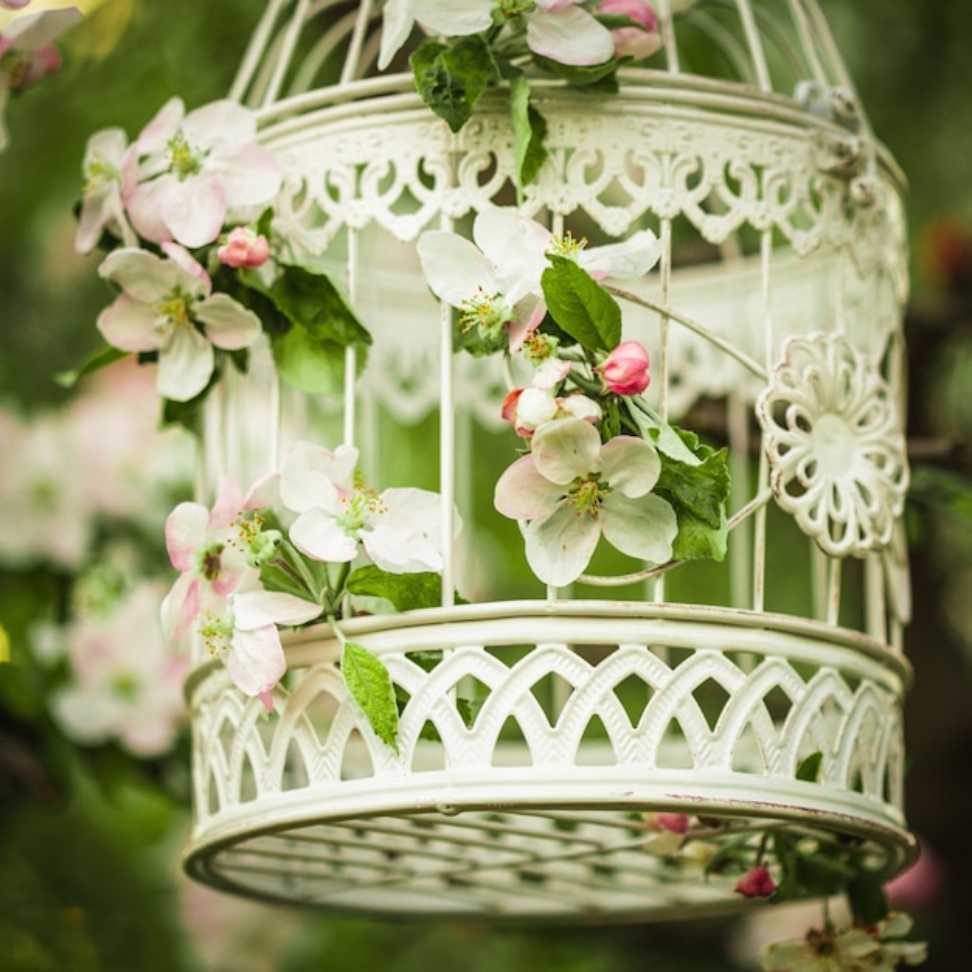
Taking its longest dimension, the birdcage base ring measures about 6.6 in.
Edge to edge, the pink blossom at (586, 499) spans 1.6 in.
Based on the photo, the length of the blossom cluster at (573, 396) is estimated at 3.5 in.
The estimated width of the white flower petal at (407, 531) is 0.8 in.
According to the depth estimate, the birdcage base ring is 23.5 in from the camera.
